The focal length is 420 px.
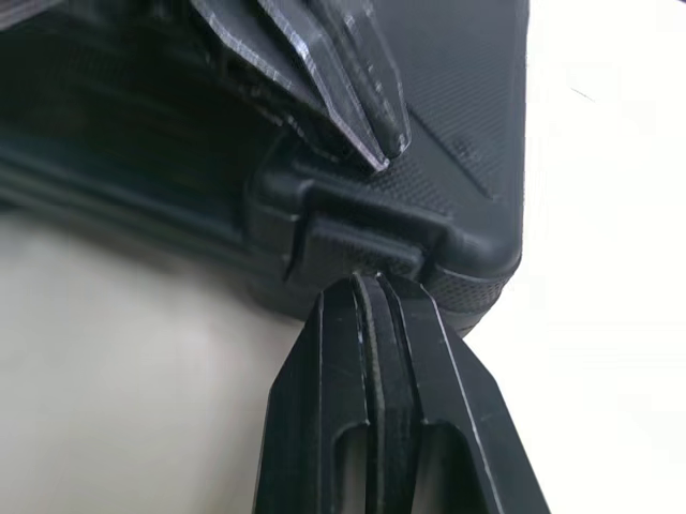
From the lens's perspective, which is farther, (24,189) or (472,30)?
(472,30)

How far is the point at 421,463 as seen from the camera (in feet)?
0.184

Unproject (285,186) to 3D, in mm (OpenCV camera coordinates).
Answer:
(-12, -15, 88)

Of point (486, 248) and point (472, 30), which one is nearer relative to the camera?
point (486, 248)

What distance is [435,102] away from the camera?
0.115 meters

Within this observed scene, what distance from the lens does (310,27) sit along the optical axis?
3.14 inches

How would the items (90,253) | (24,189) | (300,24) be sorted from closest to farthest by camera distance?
(300,24), (24,189), (90,253)

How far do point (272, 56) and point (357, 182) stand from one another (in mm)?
30

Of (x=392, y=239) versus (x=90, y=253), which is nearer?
(x=392, y=239)

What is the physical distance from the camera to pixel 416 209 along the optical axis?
0.091m

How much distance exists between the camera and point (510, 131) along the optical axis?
11.3 cm

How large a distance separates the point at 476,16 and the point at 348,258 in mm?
117

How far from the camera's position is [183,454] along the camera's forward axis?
10.3 centimetres

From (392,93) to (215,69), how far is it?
0.038 m

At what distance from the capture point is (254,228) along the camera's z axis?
0.096 meters

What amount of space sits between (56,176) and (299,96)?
0.218ft

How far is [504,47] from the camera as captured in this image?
14.2 cm

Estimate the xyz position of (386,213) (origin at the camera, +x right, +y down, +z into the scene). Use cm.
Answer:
(1.0, -1.0, 9.2)

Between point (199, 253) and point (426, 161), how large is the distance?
6.2 cm

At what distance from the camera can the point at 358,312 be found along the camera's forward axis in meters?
0.075

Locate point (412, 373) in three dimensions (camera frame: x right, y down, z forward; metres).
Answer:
(0.010, 0.016, 0.061)

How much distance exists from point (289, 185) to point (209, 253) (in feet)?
0.110

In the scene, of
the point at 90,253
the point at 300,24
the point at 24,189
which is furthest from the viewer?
the point at 90,253
